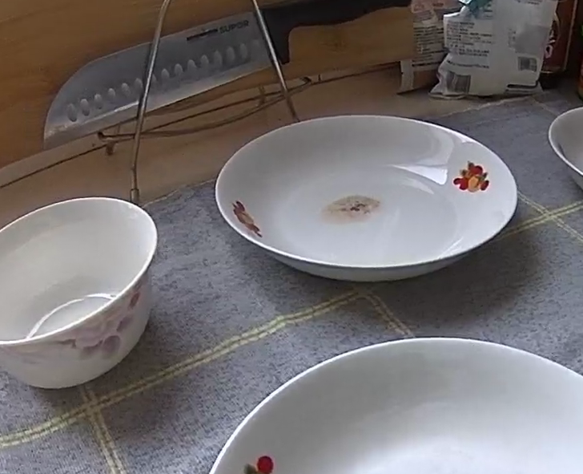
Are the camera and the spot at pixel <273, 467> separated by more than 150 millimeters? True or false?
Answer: true
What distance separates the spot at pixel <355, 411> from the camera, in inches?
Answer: 9.2 inches
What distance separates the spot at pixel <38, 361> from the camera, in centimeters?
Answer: 24.6 centimeters
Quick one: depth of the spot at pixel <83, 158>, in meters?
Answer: 0.492 meters
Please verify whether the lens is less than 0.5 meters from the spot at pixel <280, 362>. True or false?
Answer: true
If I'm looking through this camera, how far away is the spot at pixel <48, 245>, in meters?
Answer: 0.317 meters
